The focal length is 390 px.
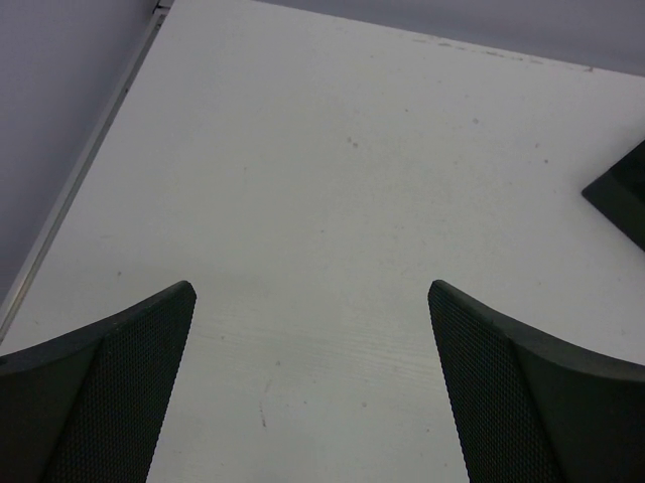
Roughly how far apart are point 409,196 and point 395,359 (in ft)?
0.64

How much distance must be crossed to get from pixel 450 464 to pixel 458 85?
1.606 ft

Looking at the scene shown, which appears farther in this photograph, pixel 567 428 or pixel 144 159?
pixel 144 159

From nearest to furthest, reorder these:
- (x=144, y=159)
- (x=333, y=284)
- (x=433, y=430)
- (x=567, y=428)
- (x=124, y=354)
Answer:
(x=567, y=428)
(x=124, y=354)
(x=433, y=430)
(x=333, y=284)
(x=144, y=159)

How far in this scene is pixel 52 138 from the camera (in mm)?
455

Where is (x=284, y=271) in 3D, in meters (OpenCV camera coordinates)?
(-0.048, 0.029, 0.426)

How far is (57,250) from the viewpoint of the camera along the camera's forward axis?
41.3cm

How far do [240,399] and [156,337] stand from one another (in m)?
0.28

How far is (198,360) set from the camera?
0.38m

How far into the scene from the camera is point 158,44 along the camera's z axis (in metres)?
0.55

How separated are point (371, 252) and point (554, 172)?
0.925ft

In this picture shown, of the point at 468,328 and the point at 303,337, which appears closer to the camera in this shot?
the point at 468,328

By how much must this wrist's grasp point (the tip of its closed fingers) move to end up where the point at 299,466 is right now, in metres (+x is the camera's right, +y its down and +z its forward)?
(-0.018, 0.175, 0.202)

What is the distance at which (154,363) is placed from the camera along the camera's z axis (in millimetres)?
120

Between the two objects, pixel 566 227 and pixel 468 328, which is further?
pixel 566 227

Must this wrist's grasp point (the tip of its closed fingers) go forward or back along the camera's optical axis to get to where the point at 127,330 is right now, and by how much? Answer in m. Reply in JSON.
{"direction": "back", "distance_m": 0.043}

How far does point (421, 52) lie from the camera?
23.23 inches

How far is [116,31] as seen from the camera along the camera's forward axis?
1.776ft

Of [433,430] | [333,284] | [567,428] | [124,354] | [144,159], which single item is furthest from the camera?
[144,159]

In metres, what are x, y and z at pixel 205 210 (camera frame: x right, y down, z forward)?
(-0.141, -0.039, 0.448)

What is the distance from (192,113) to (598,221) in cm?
53.4

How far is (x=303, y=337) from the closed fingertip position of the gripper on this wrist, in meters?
0.26

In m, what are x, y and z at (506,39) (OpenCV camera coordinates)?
(0.283, -0.328, 0.621)

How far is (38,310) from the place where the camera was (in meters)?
0.39

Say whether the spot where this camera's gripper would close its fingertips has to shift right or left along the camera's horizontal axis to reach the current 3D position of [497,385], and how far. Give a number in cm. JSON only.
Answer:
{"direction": "right", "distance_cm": 4.7}

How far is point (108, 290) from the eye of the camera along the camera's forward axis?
1.315 ft
